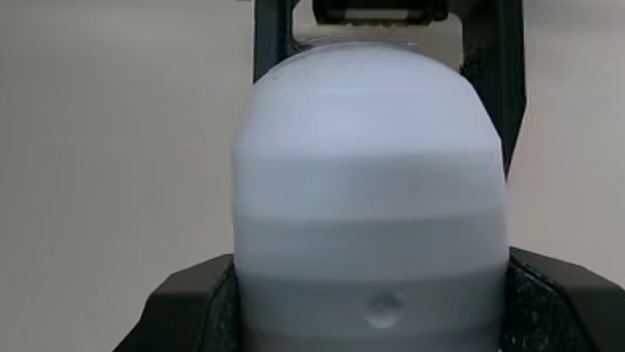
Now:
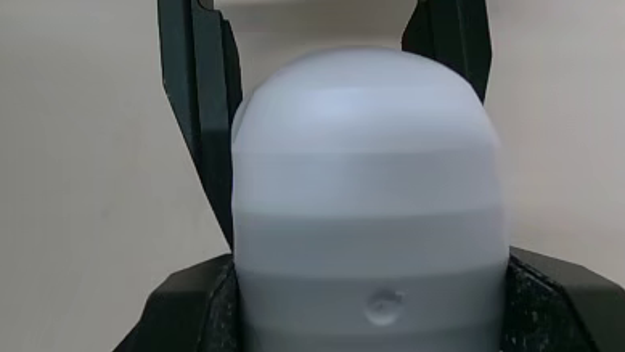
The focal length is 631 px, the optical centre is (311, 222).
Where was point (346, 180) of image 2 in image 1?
moved
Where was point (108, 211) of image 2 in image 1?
[168, 209]
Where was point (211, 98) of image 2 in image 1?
hidden
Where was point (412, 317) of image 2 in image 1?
moved
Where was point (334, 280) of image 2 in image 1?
moved
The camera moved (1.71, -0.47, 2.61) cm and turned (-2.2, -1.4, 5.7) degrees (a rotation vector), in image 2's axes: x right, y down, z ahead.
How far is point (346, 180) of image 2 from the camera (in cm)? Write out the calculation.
Same point in image 1: it moved, so can't triangulate
Depth ~ 8.4 cm
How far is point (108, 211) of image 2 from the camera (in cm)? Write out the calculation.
Same point in image 1: (168, 209)
Lens distortion: small
Without the rotation = (168, 209) rotated by (2.2, 1.4, -5.7) degrees = (182, 198)
Shift in x = 182 - 108 = 74 px
Pixels from centre = 182 - 311 = -129 px
Depth = (focal length * move right - pixels from centre * move ahead) / shift = (631 * 1.71 - (-129) * 2.61) / 74 = (1079.01 - (-336.69)) / 74 = 1415.7 / 74 = 19.1 cm
